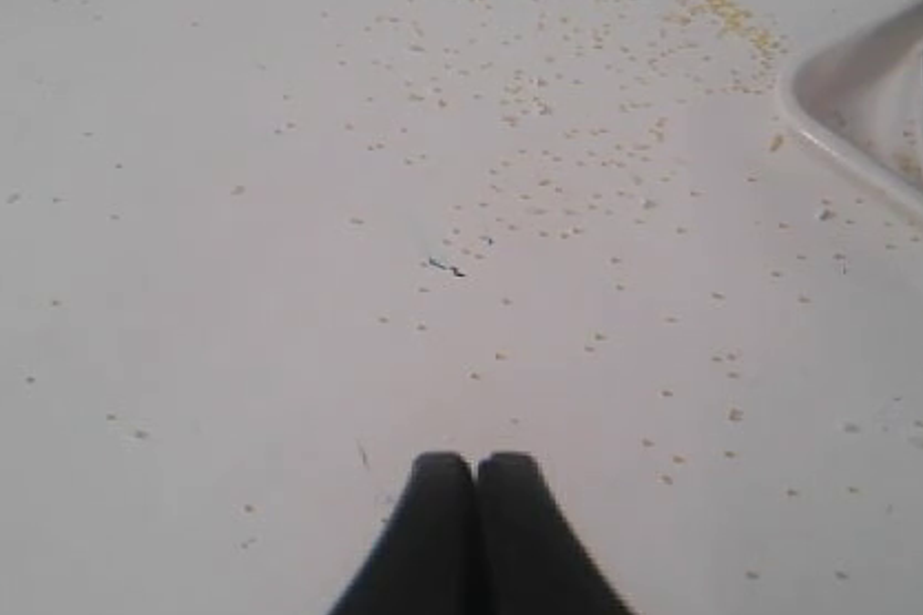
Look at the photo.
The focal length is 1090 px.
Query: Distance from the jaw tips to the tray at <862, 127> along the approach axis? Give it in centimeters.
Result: Estimated 23.6 centimeters.
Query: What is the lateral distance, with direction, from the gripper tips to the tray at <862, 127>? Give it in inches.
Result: Should be 5.0 inches right.
